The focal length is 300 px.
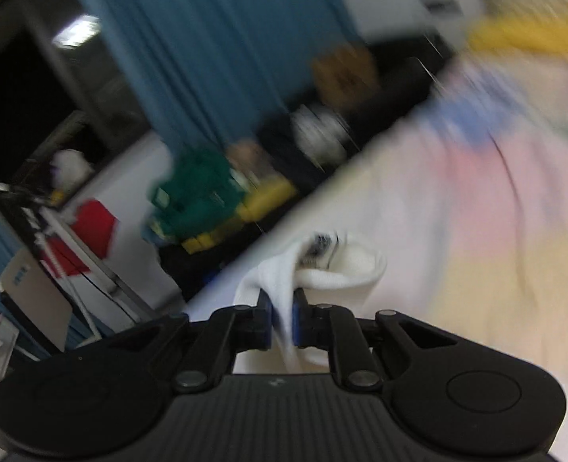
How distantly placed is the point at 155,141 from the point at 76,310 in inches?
36.48

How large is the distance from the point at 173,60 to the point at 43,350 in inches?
52.66

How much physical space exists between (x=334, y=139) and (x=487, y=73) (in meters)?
0.634

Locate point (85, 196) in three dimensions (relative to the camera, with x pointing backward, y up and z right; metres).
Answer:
(-1.312, 0.184, -1.058)

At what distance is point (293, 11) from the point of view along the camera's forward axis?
1.304 metres

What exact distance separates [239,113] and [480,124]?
1.161 meters

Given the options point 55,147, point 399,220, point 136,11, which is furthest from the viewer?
point 55,147

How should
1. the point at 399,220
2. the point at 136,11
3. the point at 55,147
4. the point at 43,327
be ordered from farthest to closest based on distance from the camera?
1. the point at 55,147
2. the point at 136,11
3. the point at 43,327
4. the point at 399,220

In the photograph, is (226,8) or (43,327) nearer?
(43,327)

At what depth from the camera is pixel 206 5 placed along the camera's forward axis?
113.7cm

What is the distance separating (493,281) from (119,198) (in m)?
1.594

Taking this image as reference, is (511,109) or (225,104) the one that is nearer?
(511,109)

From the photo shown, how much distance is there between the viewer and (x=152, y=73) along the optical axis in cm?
114.9

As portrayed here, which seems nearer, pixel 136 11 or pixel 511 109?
pixel 511 109

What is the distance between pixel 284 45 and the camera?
136.7cm

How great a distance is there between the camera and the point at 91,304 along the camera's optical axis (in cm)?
135.0

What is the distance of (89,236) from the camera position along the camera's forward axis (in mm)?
1001

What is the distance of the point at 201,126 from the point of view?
1347 mm

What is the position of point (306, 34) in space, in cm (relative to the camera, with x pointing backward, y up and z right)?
(-138.6, 109.8, 12.7)

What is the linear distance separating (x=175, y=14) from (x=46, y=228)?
1134 mm

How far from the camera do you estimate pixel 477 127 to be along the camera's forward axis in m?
0.523

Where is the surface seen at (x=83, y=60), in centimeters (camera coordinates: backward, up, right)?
(-117.4, 97.0, -113.7)

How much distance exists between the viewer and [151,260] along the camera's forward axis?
1.548 metres
